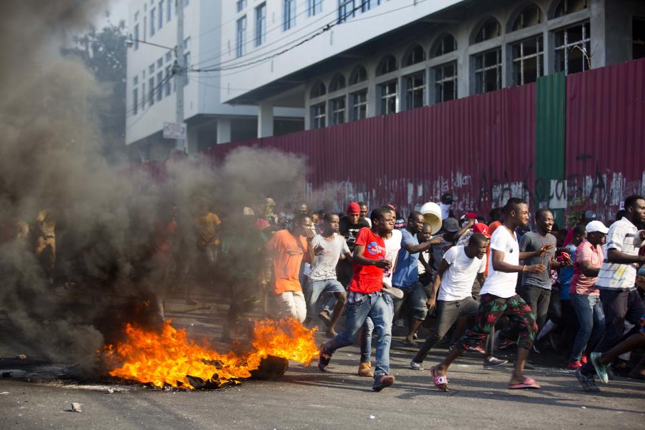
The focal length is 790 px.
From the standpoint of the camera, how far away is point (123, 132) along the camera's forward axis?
44.3ft

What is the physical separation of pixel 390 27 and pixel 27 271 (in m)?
15.0

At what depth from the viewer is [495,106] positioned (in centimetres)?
1415

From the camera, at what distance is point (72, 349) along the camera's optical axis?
23.2 feet

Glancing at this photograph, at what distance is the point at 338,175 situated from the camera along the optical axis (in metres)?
19.4

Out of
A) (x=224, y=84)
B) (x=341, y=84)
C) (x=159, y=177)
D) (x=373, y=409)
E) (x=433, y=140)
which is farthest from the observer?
(x=224, y=84)

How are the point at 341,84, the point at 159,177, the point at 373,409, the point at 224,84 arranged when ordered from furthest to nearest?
the point at 224,84 > the point at 341,84 > the point at 159,177 > the point at 373,409

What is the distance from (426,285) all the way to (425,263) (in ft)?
0.91

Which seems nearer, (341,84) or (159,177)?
(159,177)

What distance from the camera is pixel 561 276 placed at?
352 inches

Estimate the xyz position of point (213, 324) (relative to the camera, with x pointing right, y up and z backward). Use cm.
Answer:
(-112, -114, -816)

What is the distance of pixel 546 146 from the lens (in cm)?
1303

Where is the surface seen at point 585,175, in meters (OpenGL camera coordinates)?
(4.10, 0.61, -12.27)

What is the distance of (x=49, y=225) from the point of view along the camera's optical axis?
25.5 feet

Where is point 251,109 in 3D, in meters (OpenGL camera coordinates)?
(-3.21, 4.79, -35.69)

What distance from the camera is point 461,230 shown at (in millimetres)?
9891

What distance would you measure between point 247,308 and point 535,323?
2.92 m

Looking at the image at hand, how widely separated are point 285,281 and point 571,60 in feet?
35.3

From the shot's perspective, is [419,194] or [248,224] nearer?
[248,224]

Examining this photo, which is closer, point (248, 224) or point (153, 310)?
point (153, 310)

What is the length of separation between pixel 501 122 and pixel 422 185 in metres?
2.73

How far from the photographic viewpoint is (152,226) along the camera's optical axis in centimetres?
781

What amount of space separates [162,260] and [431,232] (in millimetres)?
4086
